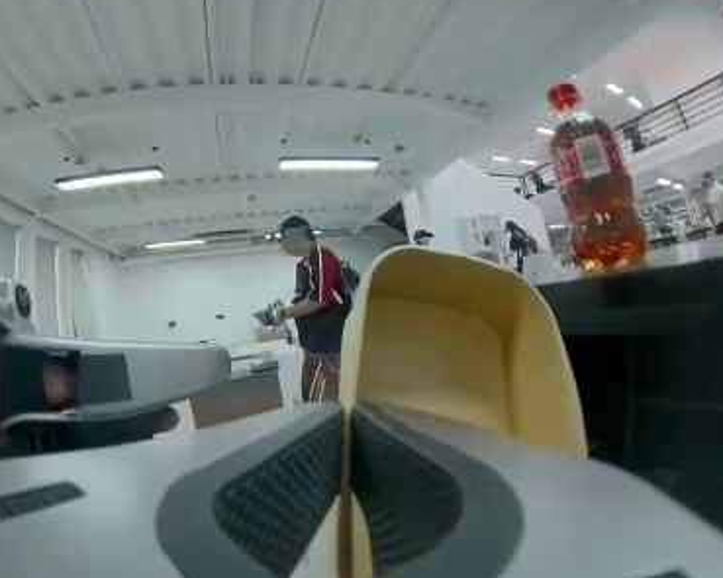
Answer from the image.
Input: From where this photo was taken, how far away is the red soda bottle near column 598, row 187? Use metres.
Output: Close to 0.2m.
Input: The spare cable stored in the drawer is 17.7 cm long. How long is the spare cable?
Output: 17.7 cm
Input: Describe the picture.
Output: A gripper holds a yellow, open container in a bright white room, with a red-capped bottle on a dark surface to the right and a person standing in the background.
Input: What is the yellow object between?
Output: The edge of the yellow object is held between the two gripper fingers.
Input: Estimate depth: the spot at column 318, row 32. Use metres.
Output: The depth is 1.6m.
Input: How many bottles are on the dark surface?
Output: One bottle
